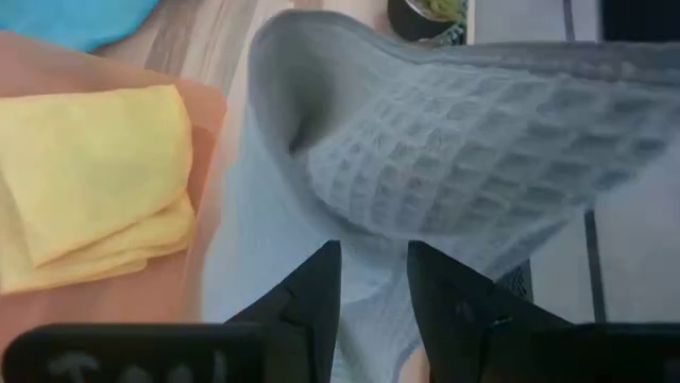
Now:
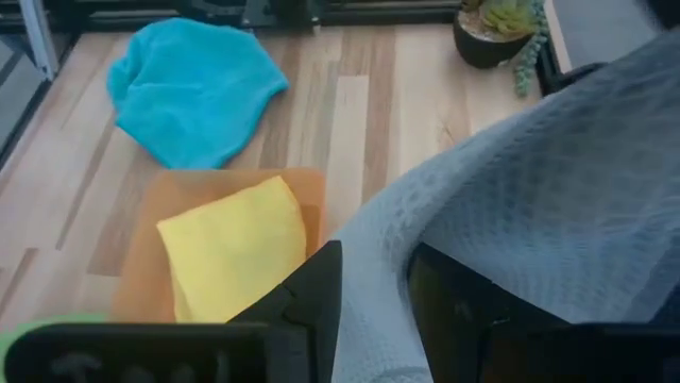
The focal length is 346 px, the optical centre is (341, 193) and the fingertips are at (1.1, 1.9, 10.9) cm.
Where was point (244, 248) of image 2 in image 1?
[110, 159]
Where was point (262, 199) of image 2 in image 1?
[146, 107]
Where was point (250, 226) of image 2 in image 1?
[124, 135]
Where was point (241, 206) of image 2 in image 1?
[115, 108]
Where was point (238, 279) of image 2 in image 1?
[97, 194]
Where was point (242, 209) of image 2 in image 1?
[116, 111]
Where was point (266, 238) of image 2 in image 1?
[141, 154]
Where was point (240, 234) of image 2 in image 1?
[107, 141]
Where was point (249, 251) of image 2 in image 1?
[115, 164]
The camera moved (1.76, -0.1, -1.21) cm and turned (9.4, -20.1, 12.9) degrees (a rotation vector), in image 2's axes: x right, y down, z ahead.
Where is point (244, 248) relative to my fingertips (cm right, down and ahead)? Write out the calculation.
Same point in image 1: (110, 159)
Lens distortion: small, but there's too little parallax to triangulate reliably
Depth by eye ≈ 33.9 cm
Right of the camera = (x - centre x) · depth / focal length = (244 - 341) · 33.9 / 346 = -9.5 cm
Down from the camera = (y - centre y) · depth / focal length = (248 - 193) · 33.9 / 346 = 5.4 cm
Offset = (right, down, depth) - fingertips = (-9.5, 5.4, 33.9) - (1.1, 1.9, 10.9) = (-10.6, 3.5, 23.0) cm
Would closing now pinch that exact spot? no
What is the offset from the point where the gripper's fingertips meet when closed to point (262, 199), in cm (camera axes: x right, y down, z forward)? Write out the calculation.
Same point in image 1: (146, 107)
Lens distortion: small, but there's too little parallax to triangulate reliably
Depth by eye ≈ 34.6 cm
Right of the camera = (x - centre x) · depth / focal length = (262 - 341) · 34.6 / 346 = -7.9 cm
Down from the camera = (y - centre y) · depth / focal length = (199 - 193) · 34.6 / 346 = 0.6 cm
Offset = (right, down, depth) - fingertips = (-7.9, 0.6, 34.6) - (1.1, 1.9, 10.9) = (-9.0, -1.3, 23.7) cm
Would closing now pinch that exact spot? no
